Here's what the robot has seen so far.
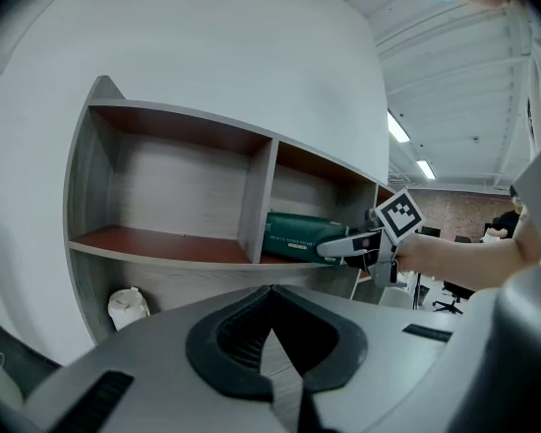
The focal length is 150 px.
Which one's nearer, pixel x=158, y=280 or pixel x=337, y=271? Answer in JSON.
{"value": "pixel x=158, y=280"}
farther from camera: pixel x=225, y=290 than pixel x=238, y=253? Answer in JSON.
{"value": true}
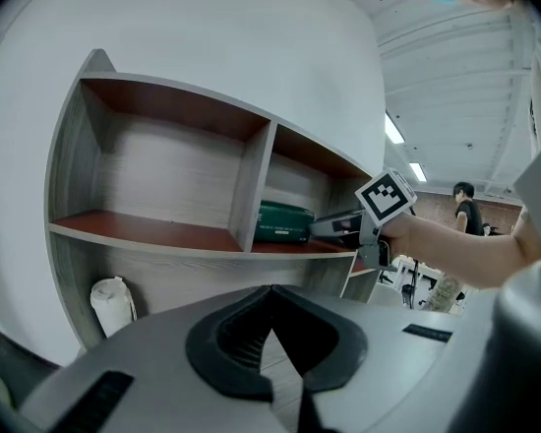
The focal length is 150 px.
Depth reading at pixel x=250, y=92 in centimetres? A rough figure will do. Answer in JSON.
{"value_cm": 28}
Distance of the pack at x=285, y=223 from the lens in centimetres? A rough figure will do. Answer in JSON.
{"value_cm": 30}
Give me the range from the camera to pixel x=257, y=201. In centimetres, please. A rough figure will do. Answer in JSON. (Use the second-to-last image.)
{"value_cm": 25}
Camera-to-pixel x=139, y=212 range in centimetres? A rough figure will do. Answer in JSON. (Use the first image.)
{"value_cm": 25}
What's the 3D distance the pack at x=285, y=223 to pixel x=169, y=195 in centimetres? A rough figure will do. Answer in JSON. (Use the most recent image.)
{"value_cm": 24}
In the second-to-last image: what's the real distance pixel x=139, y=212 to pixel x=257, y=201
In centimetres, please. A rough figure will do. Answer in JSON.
{"value_cm": 26}
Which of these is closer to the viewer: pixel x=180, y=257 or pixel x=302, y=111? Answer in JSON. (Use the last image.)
{"value": "pixel x=180, y=257"}
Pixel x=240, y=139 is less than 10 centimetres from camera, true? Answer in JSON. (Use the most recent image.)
{"value": false}
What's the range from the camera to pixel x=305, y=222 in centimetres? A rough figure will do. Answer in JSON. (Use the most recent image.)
{"value_cm": 33}
